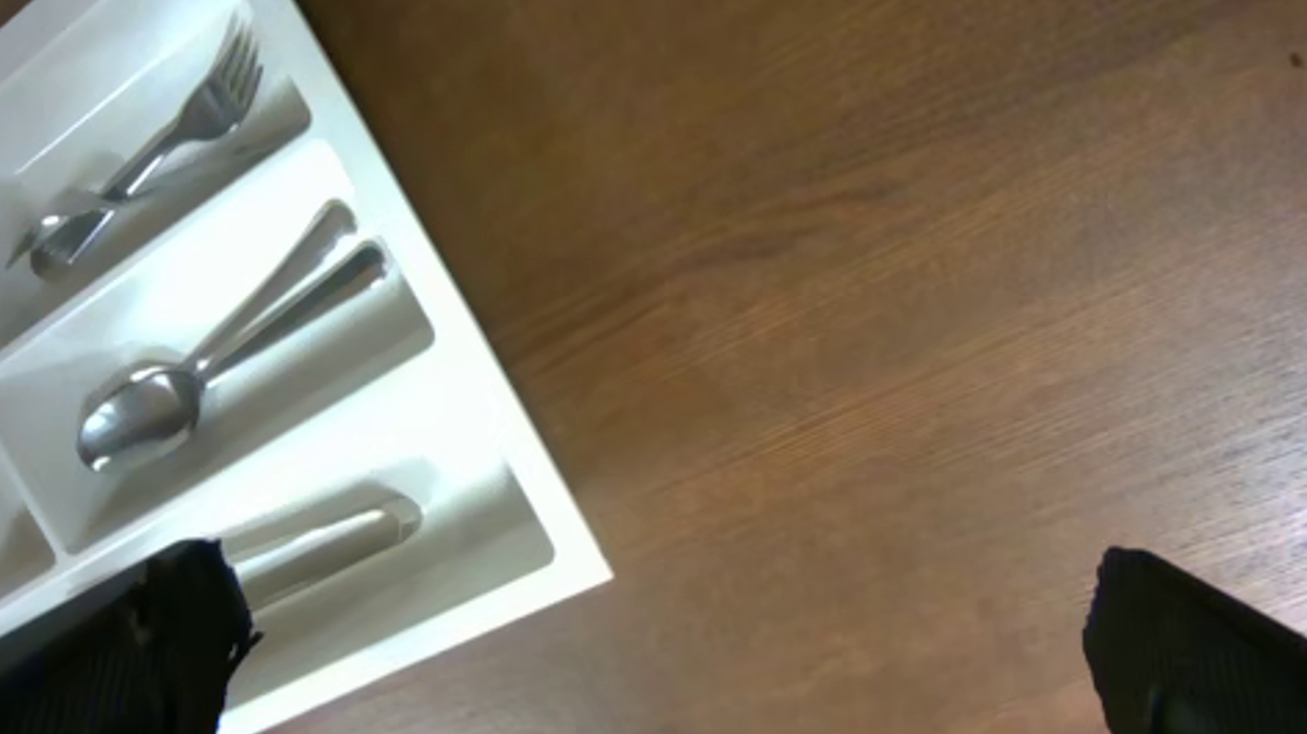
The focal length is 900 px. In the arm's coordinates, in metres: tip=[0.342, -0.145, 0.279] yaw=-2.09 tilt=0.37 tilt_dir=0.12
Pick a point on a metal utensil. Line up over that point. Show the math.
Metal utensil: at (139, 419)
Going straight down, the gripper lands at: (818, 254)
Error right in the picture ≈ -0.326 m
Error up in the picture ≈ -0.090 m
Picture right, in the arm's axes = (cos(yaw), sin(yaw)) = (cos(-2.09), sin(-2.09)) = (-0.496, -0.868)
Picture up, in the arm's axes = (-sin(yaw), cos(yaw)) = (0.868, -0.496)
Move = error right × picture right + error up × picture up = -0.326 × (-0.496, -0.868) + (-0.090) × (0.868, -0.496) = (0.084, 0.328) m
Target = tip + move = (0.342, -0.145) + (0.084, 0.328) = (0.426, 0.183) m
Length of the move = √(0.084² + 0.328²) = 0.339 m
Lined up before the move (within 0.02 m)? 0.339 ≥ 0.02, so no
